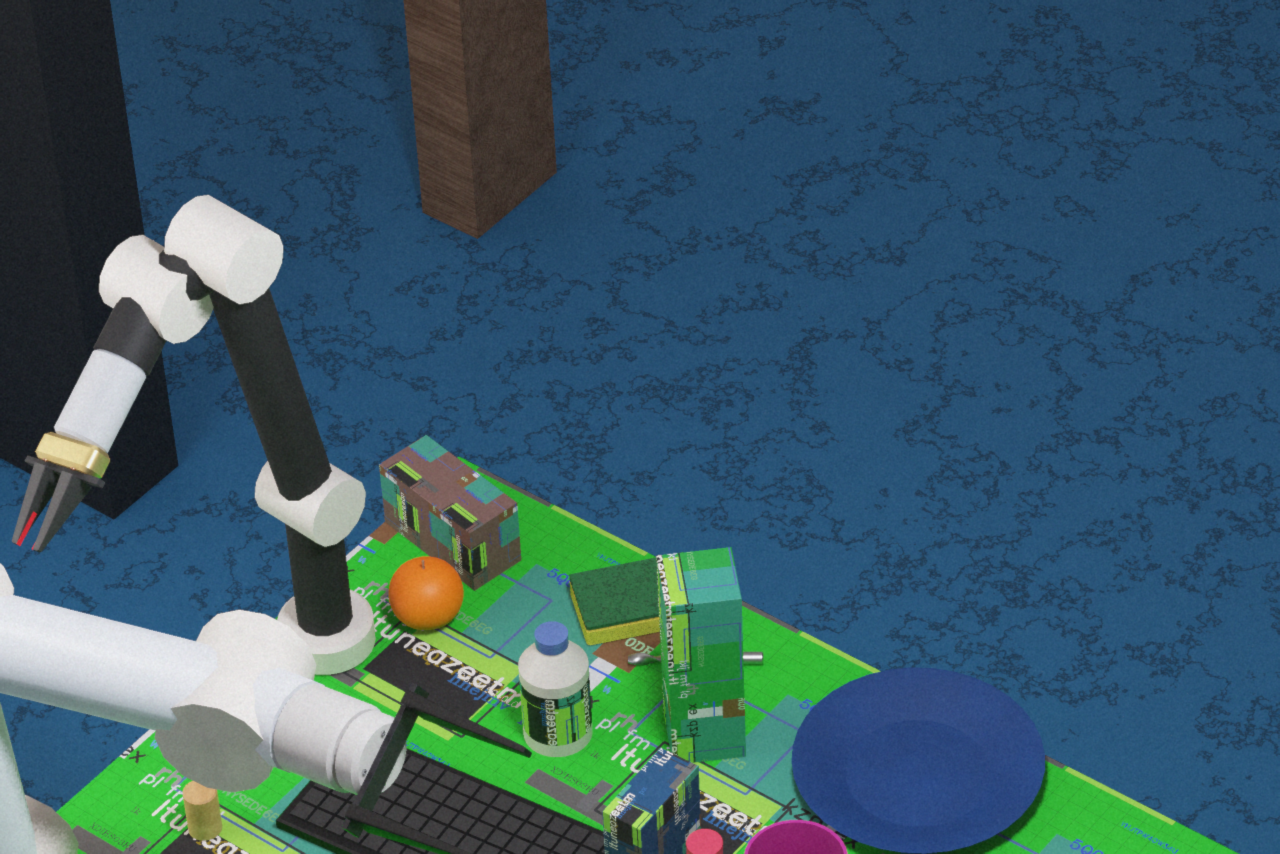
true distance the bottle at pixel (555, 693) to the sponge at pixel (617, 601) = 0.6 ft
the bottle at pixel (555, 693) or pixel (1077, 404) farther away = pixel (1077, 404)
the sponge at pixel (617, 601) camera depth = 13.2 ft
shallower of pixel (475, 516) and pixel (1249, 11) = pixel (475, 516)
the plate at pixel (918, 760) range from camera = 12.8 ft
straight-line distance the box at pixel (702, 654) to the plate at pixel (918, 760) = 0.8 ft
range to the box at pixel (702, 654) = 12.5 ft
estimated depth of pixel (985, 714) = 12.9 ft
